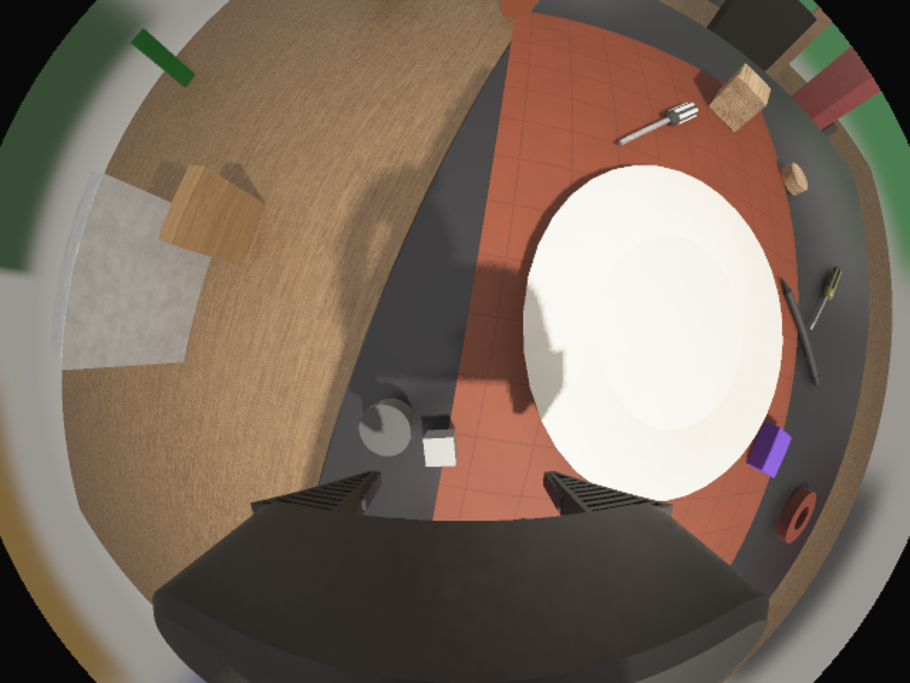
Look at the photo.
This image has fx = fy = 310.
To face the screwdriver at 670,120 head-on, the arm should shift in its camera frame up.
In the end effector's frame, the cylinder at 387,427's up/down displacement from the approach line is 18 mm up.
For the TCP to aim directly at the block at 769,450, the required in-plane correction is 269 mm to the right and 26 mm down.
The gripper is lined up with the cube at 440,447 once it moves 13 mm to the left and 6 mm up.
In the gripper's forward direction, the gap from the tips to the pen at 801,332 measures 31 mm.
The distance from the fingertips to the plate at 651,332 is 156 mm.
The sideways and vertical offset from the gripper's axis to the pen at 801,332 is 338 mm to the right and 78 mm up.
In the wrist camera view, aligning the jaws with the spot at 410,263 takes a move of 34 mm to the left and 120 mm up.
